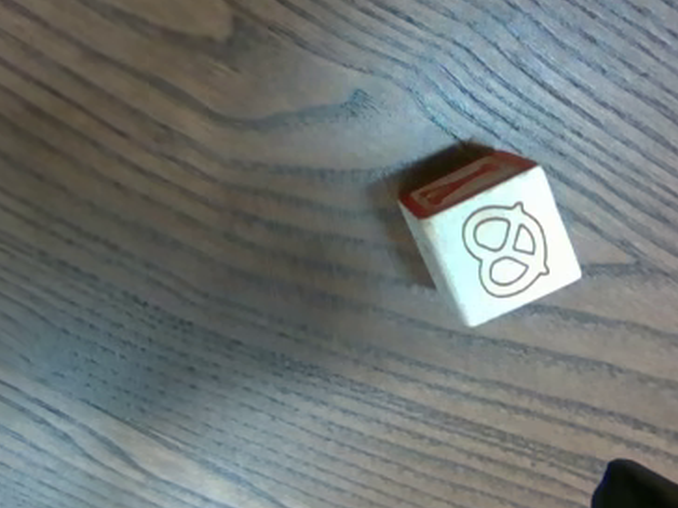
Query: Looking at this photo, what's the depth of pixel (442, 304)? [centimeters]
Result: About 18 cm.
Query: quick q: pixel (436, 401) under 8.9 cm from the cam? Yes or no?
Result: no
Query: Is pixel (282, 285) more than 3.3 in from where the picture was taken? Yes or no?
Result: yes
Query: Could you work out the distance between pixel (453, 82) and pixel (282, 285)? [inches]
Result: 3 in or so.
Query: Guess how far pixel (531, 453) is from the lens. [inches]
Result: Its depth is about 8 in.
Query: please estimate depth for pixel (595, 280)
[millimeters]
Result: The camera is 184 mm from pixel (595, 280).
